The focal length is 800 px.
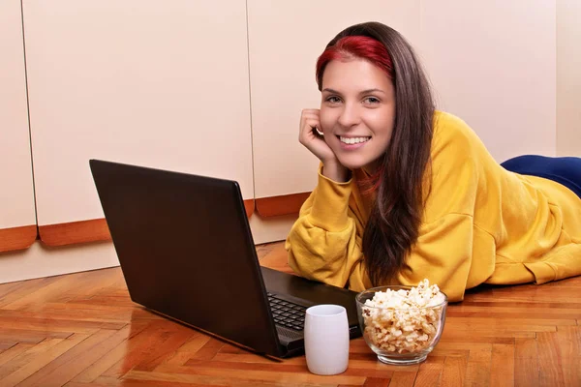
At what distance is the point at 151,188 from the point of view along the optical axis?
162cm

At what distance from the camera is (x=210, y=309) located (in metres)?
1.64

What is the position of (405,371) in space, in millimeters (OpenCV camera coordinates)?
(210, 325, 1461)

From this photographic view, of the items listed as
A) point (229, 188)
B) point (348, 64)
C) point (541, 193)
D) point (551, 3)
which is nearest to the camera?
point (229, 188)

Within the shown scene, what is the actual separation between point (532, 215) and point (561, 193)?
247 millimetres

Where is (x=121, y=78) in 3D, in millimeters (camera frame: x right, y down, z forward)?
(-510, -346, 2412)

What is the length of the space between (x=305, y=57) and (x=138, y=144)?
684 millimetres

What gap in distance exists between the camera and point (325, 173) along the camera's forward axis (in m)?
1.92

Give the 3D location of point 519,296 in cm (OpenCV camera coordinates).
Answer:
(57, 25, 198)

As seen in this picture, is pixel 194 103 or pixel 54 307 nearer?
pixel 54 307

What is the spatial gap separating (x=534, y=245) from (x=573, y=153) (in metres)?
1.35

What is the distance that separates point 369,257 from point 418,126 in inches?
13.1

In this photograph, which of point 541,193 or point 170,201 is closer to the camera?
point 170,201

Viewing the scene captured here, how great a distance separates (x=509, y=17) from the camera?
10.5 feet

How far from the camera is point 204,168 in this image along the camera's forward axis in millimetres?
2594

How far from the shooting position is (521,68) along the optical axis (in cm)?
325

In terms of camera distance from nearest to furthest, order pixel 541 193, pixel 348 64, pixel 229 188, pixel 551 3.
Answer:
pixel 229 188 < pixel 348 64 < pixel 541 193 < pixel 551 3

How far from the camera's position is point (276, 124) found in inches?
107

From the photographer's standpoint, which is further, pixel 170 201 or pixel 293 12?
pixel 293 12

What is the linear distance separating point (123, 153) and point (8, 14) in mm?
517

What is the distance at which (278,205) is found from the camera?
276cm

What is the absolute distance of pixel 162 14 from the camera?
2.46m

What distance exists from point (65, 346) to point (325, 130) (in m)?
0.77
